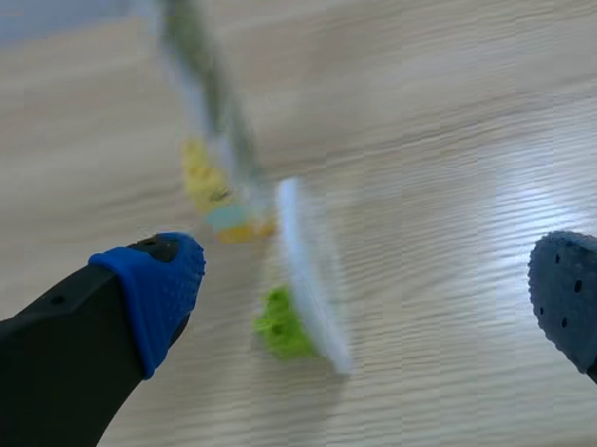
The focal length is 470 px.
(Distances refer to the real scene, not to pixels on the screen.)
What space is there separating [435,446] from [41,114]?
0.402 meters

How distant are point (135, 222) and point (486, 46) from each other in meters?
0.270

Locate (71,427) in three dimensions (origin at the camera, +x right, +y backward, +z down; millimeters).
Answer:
(-38, -79, 34)

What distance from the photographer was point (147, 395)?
254 millimetres

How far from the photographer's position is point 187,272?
0.108 meters

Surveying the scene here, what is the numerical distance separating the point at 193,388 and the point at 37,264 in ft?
0.507

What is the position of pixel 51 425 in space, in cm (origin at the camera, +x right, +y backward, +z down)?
(-3.9, -7.5, 3.2)

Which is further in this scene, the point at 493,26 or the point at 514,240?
the point at 493,26

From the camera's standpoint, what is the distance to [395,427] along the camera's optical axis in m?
0.212

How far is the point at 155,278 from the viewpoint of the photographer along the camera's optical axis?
97mm

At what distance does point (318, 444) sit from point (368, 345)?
0.053 metres

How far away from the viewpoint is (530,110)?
281mm

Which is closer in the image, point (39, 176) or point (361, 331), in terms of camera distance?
point (361, 331)

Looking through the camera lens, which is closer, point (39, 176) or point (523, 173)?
point (523, 173)

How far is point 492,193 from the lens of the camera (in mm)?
259

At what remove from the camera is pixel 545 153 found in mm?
263

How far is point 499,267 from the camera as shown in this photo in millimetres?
236
